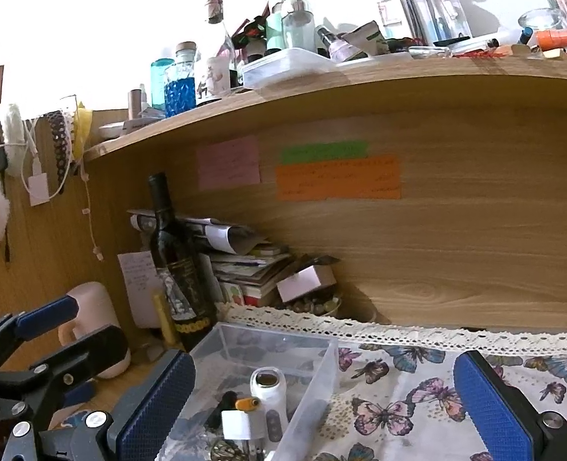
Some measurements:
### how about the point at [160, 420], is it farther than 15 cm from the camera
no

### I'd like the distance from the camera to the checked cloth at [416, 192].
I don't see a checked cloth.

### The point at [478, 199] and the point at [178, 218]: which one is nearer to the camera?
the point at [478, 199]

### Locate a butterfly-print cloth and estimate the distance from the camera (cm).
[432, 438], 23.6 cm

